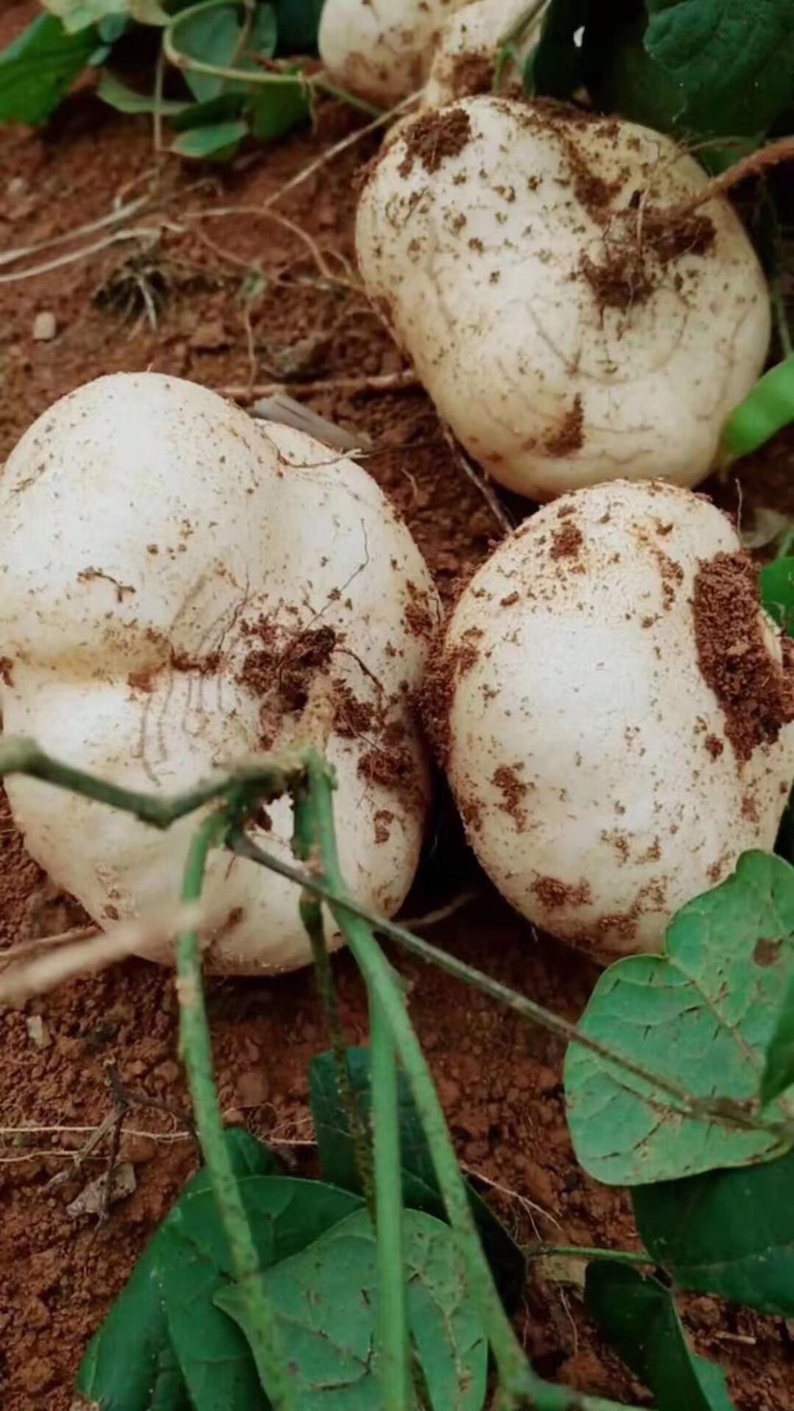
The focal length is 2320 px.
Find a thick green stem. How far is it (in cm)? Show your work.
Location: (420, 1084)
Edges: (307, 762), (522, 1389)
Apparent span = √((522 - 307)² + (1389 - 762)²) = 663 px
Real span ≈ 14.3 cm
Distance = focal length · real span / apparent span = 2320 · 14.3 / 663 = 50.0 cm
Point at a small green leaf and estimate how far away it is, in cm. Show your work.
Location: (411, 1159)
Edges: (310, 1071), (522, 1280)
Apparent span = √((522 - 310)² + (1280 - 1071)²) = 298 px
Real span ≈ 8.2 cm
Distance = focal length · real span / apparent span = 2320 · 8.2 / 298 = 63.8 cm
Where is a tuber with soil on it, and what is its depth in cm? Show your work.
Location: (563, 290)
Edges: (396, 136), (718, 438)
Apparent span = √((718 - 396)² + (438 - 136)²) = 441 px
Real span ≈ 15.0 cm
Distance = focal length · real span / apparent span = 2320 · 15.0 / 441 = 78.9 cm
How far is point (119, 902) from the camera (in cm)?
66.0
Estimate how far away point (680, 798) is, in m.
0.663
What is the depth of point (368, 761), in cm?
69.5
